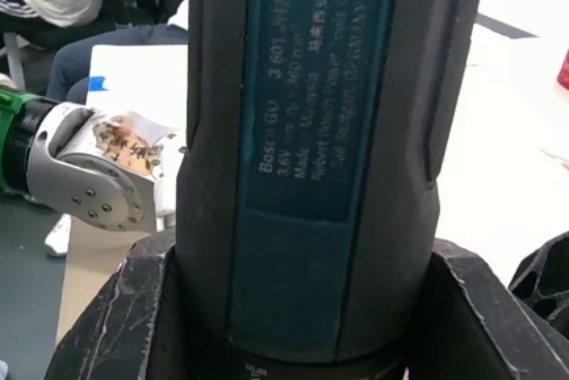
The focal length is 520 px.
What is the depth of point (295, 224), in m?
0.063
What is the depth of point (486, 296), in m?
0.067
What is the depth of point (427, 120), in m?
0.061
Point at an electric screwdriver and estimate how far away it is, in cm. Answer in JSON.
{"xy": [330, 30], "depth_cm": 5.7}
